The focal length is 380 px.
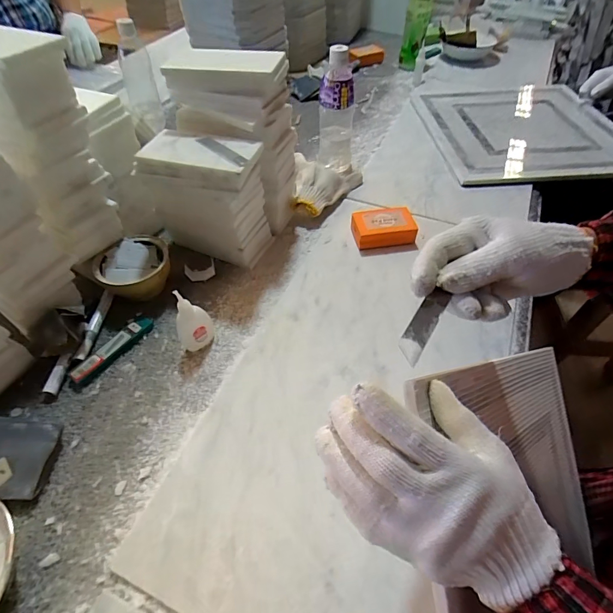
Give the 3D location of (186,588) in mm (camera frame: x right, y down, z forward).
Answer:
(-102, 241, 327)

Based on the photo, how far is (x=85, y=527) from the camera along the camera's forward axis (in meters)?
0.368

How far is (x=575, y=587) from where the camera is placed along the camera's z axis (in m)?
0.231

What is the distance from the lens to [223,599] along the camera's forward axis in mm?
322

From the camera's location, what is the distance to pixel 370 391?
237mm

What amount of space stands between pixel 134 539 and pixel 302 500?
15.8 centimetres

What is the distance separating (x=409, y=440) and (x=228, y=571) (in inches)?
8.84

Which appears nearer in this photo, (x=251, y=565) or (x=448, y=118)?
(x=251, y=565)

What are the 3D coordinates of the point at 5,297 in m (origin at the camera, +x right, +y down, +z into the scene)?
(-0.352, -0.010, 0.448)

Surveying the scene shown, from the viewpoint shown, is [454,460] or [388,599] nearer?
[454,460]

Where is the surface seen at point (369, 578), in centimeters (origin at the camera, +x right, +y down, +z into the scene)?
(5.4, 23.6, 33.2)

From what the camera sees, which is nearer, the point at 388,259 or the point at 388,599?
the point at 388,599

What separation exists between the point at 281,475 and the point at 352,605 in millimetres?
122

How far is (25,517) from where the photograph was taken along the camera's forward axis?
0.375 metres

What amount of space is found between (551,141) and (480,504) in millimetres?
810

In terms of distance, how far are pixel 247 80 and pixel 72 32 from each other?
998 millimetres

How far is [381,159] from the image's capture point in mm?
776

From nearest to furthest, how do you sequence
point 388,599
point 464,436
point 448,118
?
point 464,436, point 388,599, point 448,118

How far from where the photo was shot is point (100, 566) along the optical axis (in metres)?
0.347

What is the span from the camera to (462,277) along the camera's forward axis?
11.59 inches

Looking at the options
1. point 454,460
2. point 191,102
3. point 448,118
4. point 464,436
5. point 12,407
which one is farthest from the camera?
point 448,118

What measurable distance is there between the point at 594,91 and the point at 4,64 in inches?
44.03

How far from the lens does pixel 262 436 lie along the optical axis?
0.413m
